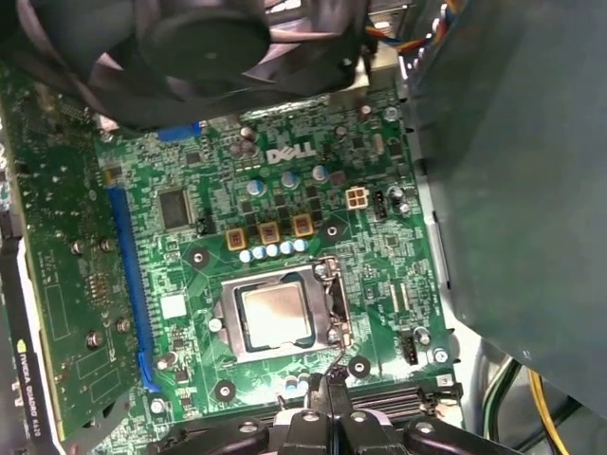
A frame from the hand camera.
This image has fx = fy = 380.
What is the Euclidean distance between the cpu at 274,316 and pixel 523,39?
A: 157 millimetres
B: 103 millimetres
A
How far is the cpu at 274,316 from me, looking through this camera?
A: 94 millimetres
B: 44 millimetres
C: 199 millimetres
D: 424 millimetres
C
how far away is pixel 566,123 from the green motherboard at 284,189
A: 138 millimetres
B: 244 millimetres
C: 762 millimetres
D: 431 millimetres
A
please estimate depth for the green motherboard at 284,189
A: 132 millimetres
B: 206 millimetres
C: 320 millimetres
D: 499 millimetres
B
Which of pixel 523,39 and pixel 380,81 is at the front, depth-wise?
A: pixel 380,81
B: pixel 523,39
B
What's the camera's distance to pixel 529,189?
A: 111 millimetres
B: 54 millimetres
A
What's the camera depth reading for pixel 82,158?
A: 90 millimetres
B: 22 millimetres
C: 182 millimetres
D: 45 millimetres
C
